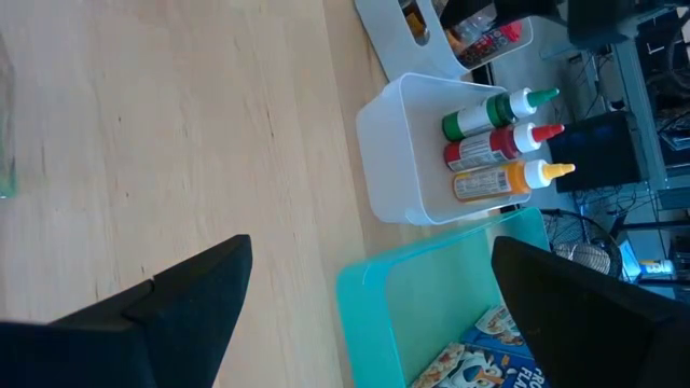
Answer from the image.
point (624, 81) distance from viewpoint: 234.2 cm.
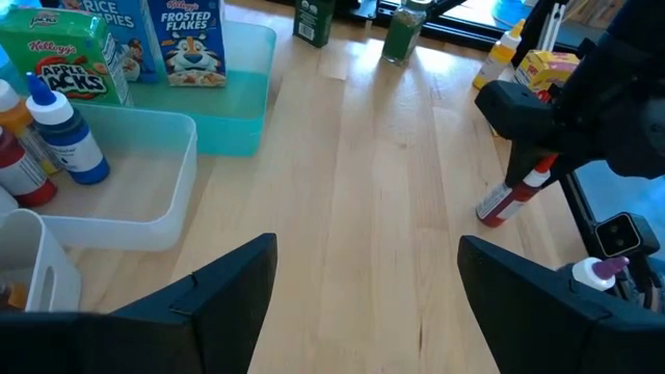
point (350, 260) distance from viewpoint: 35.0 cm.
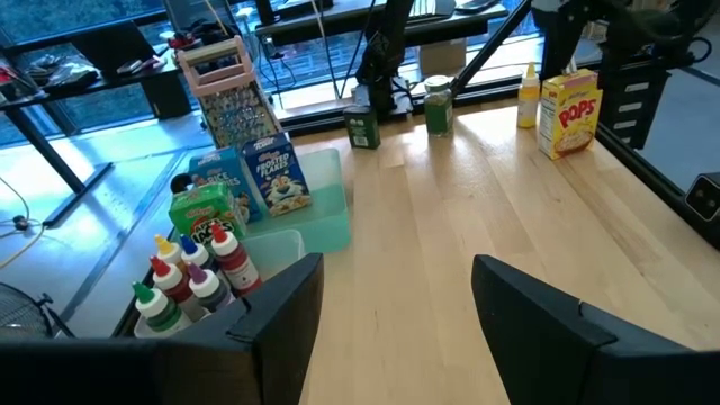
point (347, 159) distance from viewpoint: 71.4 cm.
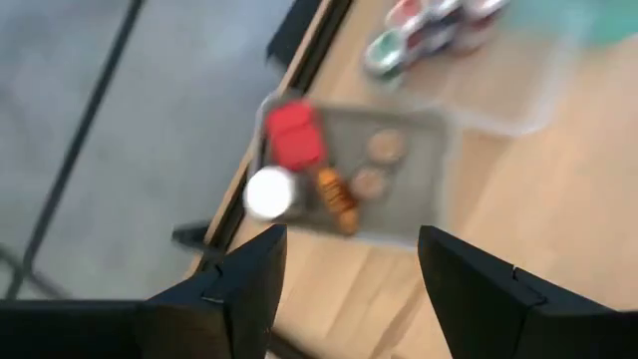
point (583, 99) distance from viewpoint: 34.3 cm.
